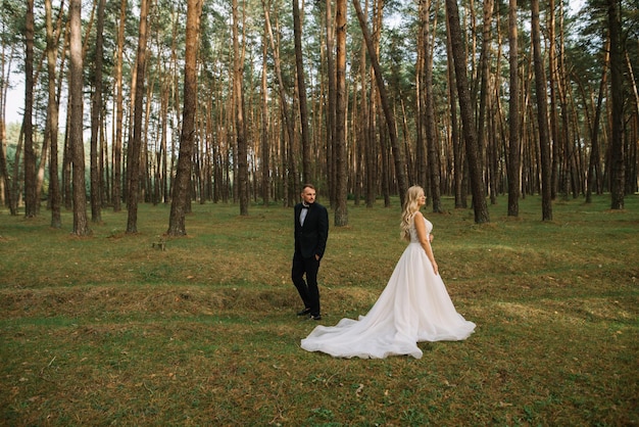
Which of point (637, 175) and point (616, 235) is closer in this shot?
point (616, 235)

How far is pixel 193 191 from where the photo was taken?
4781 centimetres

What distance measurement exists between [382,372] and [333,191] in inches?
722

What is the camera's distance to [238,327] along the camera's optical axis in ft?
21.0

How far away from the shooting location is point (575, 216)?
681 inches

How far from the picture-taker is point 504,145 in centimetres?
2923

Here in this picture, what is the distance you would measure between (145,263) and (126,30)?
22801mm

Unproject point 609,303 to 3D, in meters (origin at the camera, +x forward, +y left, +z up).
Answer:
(7.23, -5.07, -1.58)

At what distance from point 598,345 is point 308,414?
3981mm

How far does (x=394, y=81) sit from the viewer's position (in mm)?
33375

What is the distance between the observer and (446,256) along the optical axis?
10.4 meters

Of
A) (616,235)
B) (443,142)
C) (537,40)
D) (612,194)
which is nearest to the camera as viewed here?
(616,235)

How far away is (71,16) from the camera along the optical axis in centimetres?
1348

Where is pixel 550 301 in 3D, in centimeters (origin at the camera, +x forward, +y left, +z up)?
(740, -413, -158)

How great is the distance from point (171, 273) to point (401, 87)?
29185 millimetres

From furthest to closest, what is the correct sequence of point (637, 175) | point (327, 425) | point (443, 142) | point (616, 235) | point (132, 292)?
point (443, 142) > point (637, 175) > point (616, 235) > point (132, 292) > point (327, 425)

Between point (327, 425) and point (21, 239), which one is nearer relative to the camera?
point (327, 425)

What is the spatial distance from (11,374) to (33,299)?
3.36 metres

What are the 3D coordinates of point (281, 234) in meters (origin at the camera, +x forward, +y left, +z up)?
(14.52, 1.34, -0.73)

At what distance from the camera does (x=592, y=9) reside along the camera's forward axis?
21.4 metres

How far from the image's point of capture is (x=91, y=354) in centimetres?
514

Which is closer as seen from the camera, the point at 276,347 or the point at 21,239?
the point at 276,347

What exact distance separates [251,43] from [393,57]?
11.2m
